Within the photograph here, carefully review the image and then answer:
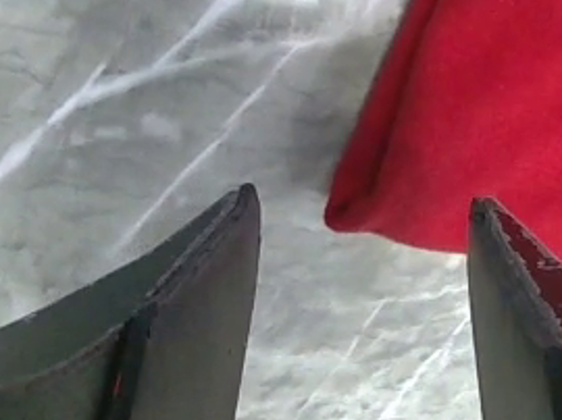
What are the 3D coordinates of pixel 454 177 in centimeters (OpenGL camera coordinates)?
(4.2, 0.8, -19.5)

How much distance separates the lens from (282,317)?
0.689 feet

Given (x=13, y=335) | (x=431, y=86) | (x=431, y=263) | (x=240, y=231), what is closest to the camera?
(x=13, y=335)

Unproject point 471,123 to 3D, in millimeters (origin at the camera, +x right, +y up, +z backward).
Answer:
(45, 20, -190)

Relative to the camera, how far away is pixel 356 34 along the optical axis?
17.6cm

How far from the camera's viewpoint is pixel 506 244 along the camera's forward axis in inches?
4.46

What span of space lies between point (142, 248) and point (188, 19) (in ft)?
0.172

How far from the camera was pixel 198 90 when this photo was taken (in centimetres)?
16.9

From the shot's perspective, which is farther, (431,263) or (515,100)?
(431,263)

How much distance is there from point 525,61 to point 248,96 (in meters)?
0.067

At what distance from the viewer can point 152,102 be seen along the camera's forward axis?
16.7 cm

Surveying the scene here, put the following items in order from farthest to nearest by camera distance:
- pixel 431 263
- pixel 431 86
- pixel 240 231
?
pixel 431 263
pixel 431 86
pixel 240 231

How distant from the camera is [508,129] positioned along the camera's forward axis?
7.67 inches

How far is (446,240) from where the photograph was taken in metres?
0.206

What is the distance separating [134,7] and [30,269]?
59mm

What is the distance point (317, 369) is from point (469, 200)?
6.3 cm

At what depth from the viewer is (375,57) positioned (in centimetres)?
18.1

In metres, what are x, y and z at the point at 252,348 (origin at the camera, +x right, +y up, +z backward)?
(-0.006, -0.034, -0.212)

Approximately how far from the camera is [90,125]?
0.165m

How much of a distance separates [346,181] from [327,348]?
53mm

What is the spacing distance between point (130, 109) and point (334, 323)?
0.084 meters

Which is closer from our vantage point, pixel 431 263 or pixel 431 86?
pixel 431 86
